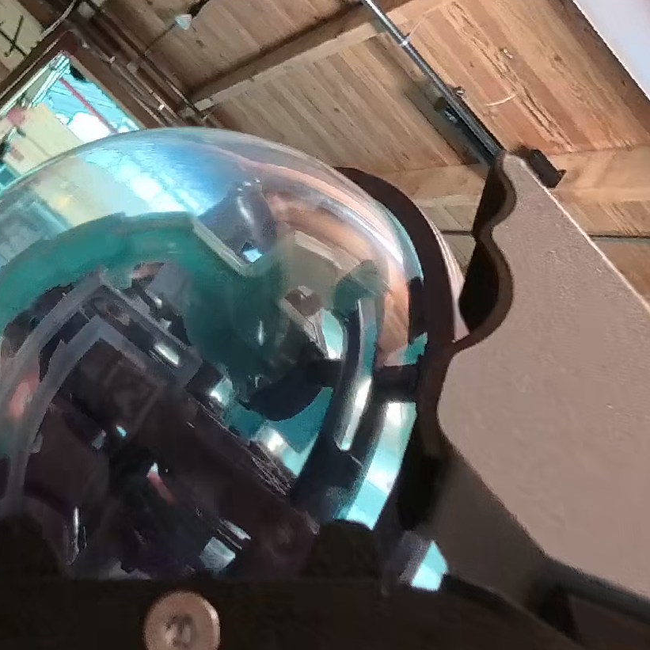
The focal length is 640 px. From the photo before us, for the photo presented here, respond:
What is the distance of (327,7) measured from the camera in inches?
139.87

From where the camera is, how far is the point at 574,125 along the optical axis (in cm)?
339.2

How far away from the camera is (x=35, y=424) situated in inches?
4.75

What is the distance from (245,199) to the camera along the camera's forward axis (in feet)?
0.47

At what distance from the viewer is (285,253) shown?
142mm
